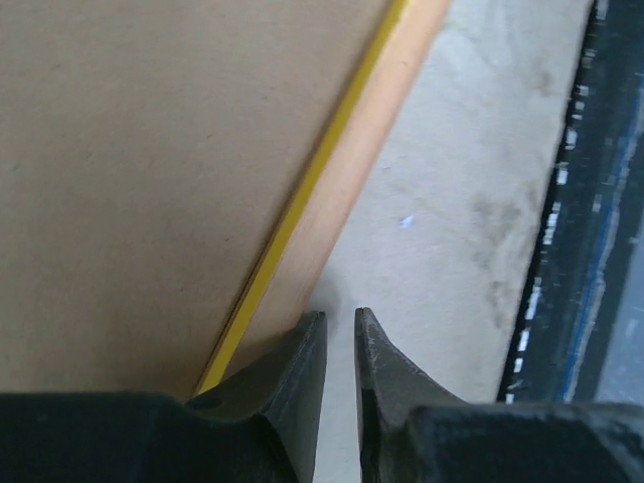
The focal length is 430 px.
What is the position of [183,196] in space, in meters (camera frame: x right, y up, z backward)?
(-0.035, 0.011, -0.114)

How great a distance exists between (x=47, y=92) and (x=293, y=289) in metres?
0.079

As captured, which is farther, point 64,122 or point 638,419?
point 64,122

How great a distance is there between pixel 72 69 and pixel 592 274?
280 mm

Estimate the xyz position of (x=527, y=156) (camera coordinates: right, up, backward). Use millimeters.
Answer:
(102, 42, -205)

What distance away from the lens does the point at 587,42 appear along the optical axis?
0.701 feet

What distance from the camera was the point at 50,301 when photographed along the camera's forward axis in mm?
104

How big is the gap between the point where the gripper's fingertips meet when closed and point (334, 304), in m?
0.007

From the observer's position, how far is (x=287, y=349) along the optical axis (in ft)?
0.342

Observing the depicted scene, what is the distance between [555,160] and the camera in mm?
221

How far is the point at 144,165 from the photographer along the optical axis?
0.108 m

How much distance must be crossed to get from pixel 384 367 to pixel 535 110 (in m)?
0.169

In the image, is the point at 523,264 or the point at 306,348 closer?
the point at 306,348

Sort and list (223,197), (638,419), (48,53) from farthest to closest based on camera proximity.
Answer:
(223,197), (48,53), (638,419)

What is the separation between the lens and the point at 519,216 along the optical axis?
21.0 centimetres

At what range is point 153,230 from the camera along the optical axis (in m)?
0.112

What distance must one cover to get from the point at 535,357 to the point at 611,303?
0.088 m

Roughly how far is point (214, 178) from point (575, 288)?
22.8 centimetres

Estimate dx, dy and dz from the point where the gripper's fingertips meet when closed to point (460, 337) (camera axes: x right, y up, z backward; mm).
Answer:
(60, -19, -52)

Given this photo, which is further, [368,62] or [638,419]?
[368,62]

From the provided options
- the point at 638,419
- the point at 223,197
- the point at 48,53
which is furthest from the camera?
the point at 223,197

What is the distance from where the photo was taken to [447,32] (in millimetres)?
158

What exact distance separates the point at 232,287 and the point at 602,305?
0.259 m

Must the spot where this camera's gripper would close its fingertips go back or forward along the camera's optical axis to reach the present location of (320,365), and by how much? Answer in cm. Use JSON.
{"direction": "back", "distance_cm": 2.3}

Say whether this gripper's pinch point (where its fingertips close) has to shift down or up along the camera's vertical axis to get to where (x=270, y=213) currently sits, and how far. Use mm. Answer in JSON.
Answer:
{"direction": "up", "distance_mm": 35}

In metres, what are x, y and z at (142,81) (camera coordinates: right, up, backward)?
(-0.041, 0.037, -0.104)

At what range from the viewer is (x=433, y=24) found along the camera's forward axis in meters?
0.146
